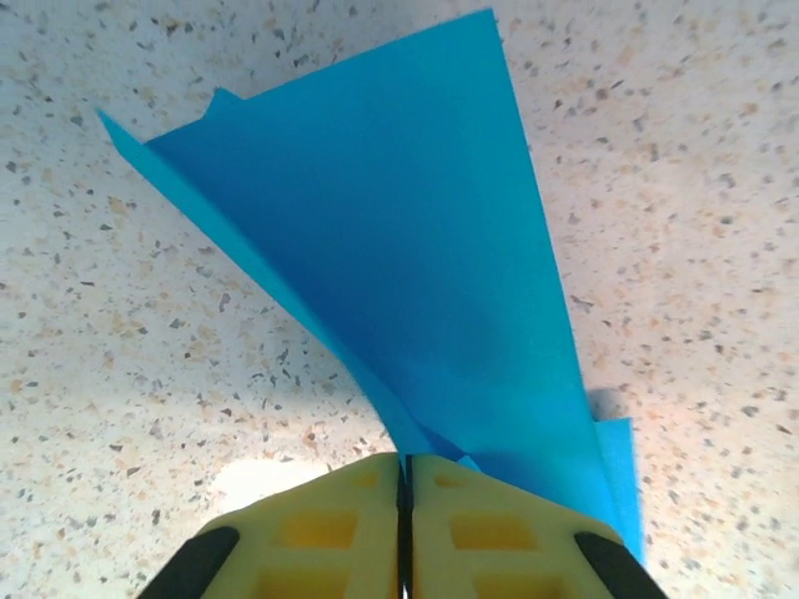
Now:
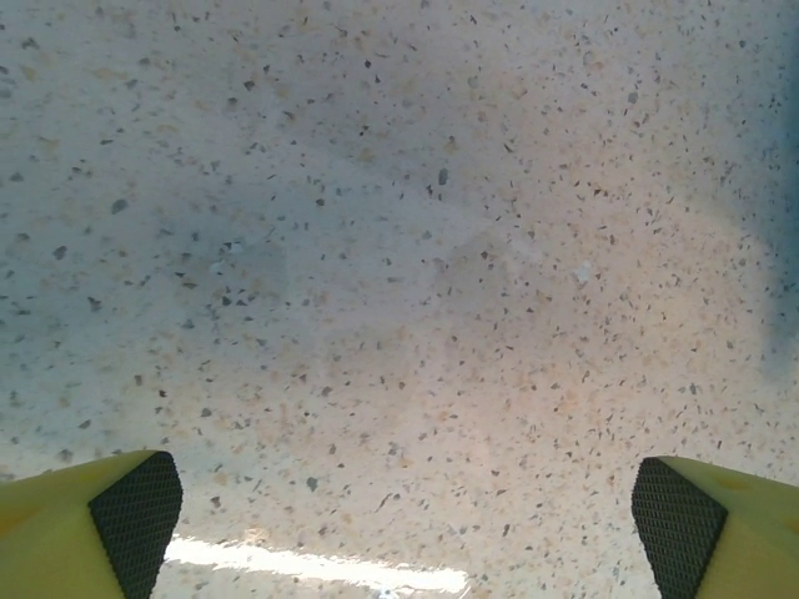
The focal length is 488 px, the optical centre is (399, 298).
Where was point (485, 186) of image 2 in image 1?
out of view
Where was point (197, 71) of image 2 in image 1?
out of view
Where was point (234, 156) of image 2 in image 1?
out of view
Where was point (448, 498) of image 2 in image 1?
[58, 484]
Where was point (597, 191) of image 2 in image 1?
[171, 28]
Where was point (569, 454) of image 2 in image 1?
[228, 412]
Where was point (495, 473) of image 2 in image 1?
[116, 448]
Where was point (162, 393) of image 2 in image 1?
out of view
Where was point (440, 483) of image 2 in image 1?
[40, 468]
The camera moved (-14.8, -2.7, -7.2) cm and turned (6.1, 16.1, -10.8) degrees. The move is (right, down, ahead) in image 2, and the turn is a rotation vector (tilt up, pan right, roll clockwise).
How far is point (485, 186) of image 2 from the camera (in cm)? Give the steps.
Same point in image 1: out of view, so can't triangulate
Depth: about 16.4 cm
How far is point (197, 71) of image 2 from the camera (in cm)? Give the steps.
Same point in image 1: out of view, so can't triangulate
Depth: about 13.4 cm
